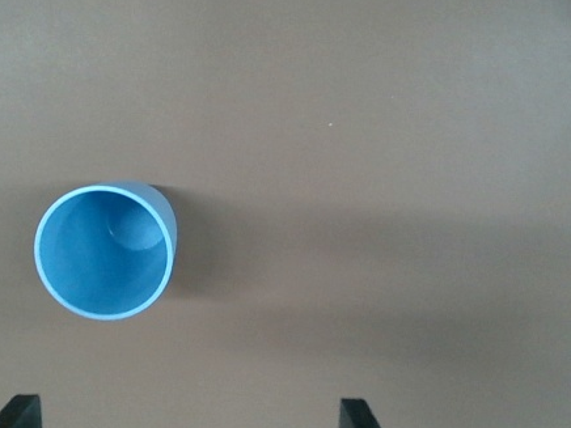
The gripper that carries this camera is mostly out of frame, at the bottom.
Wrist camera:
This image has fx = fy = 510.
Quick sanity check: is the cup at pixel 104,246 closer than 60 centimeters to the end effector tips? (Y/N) Y
